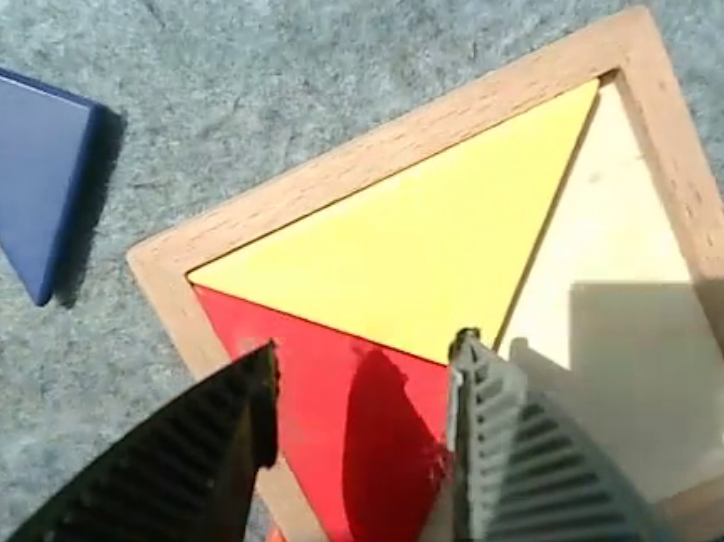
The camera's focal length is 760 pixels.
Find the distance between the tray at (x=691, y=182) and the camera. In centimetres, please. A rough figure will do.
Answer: Maybe 16 cm.
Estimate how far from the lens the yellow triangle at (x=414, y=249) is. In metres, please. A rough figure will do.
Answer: About 0.17 m.
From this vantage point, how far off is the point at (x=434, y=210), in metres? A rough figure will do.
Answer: The depth is 0.16 m.
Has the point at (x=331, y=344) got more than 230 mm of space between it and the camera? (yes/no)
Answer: no
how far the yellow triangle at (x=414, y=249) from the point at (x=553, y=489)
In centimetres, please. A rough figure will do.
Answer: I get 8 cm.
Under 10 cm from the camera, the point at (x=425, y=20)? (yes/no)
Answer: no
